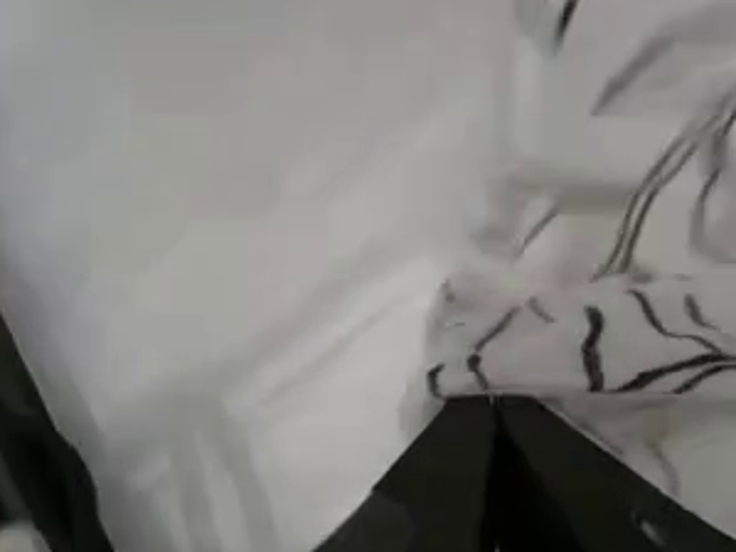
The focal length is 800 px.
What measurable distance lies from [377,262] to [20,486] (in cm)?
11.1

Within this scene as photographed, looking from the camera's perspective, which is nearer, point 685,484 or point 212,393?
point 685,484

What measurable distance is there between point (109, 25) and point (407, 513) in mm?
186

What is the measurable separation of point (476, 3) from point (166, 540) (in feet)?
0.501

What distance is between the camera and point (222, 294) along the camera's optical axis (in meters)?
0.199

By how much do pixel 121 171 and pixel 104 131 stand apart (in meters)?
0.014

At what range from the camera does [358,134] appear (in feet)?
0.615

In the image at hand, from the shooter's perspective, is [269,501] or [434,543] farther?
[269,501]

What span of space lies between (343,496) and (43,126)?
0.434ft

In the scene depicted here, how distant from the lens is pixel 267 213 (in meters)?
0.195

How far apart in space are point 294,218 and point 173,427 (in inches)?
2.44

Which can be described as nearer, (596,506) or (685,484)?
(596,506)

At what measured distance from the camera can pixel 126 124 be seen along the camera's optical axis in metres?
0.216

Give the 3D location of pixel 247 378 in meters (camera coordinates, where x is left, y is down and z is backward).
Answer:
(0.029, 0.025, -0.196)

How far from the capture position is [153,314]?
0.211 meters

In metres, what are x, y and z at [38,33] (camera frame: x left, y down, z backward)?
(0.091, -0.067, -0.226)

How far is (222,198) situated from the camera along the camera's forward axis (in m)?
0.201

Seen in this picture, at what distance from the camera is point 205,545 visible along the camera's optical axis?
20.5 centimetres

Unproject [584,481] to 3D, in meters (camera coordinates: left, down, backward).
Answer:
(-0.021, 0.020, -0.075)

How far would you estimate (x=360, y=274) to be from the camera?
18.4cm

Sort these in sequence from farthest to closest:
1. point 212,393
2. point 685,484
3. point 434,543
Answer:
point 212,393
point 685,484
point 434,543

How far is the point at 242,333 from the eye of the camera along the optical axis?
197 millimetres

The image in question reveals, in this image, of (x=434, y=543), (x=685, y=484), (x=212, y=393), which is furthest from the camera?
(x=212, y=393)
